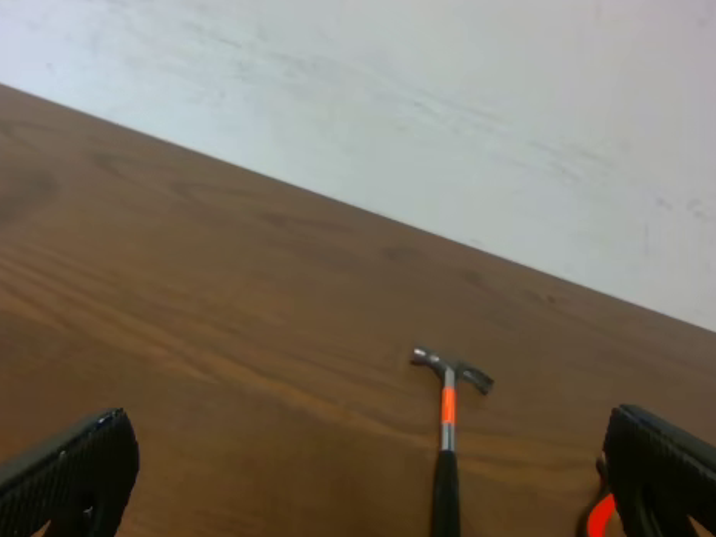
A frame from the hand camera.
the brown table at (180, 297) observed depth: 38.1 centimeters
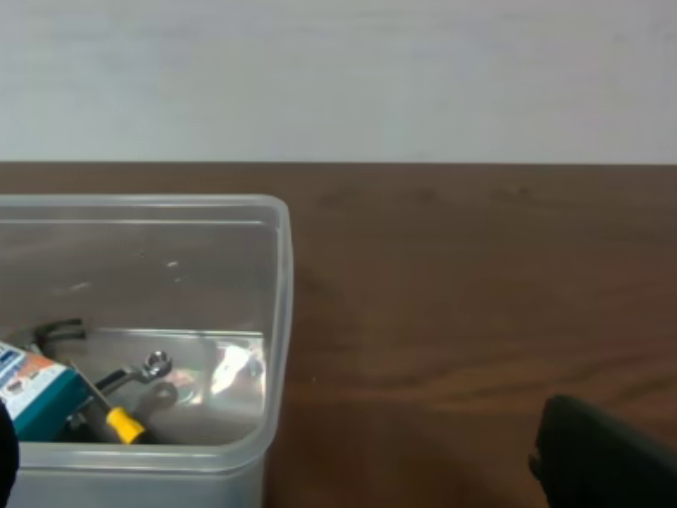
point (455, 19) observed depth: 55.0 centimeters
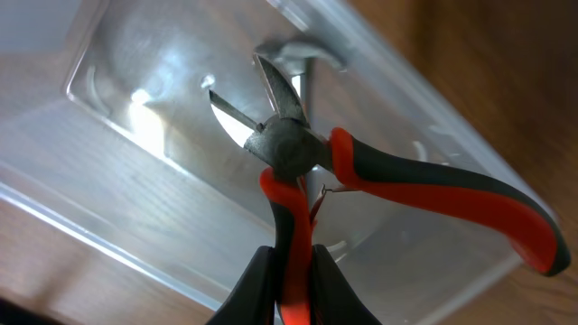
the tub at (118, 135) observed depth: 25.0 centimeters
